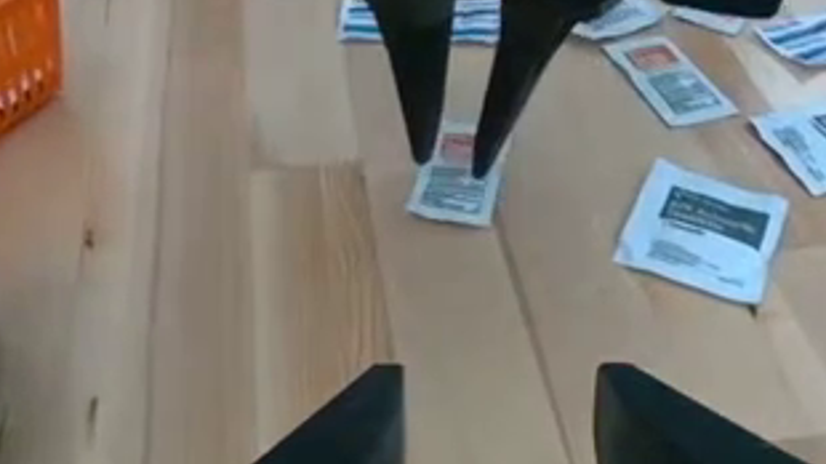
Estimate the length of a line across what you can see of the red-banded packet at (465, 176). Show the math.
Actual span ≈ 3.1 cm
Opposite edges: (422, 165), (496, 184)
Apparent span = √((496 - 422)² + (184 - 165)²) = 76 px
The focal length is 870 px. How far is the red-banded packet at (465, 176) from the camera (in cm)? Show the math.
Depth = focal length · actual span / apparent span = 870 · 3.1 / 76 = 35.5 cm
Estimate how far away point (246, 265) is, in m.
0.306
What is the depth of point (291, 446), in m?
0.081
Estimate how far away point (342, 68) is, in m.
0.391
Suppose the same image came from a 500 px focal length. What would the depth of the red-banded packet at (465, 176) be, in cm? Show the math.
Depth = focal length · actual span / apparent span = 500 · 3.1 / 76 = 20.4 cm
